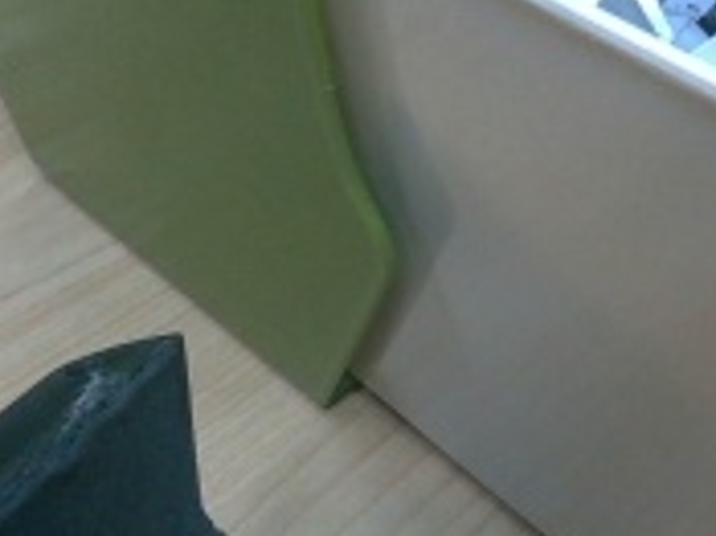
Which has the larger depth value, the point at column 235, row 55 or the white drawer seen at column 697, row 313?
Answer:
point at column 235, row 55
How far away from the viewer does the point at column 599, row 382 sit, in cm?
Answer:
10.8
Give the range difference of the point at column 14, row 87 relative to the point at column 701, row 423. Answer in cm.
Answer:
13.2
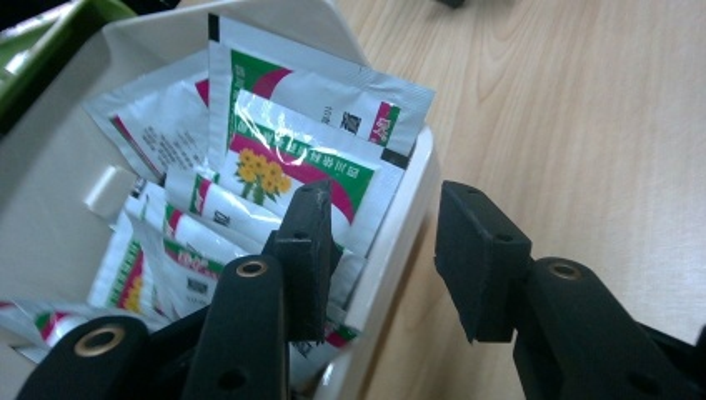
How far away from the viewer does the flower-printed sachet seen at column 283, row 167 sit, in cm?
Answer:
13.9
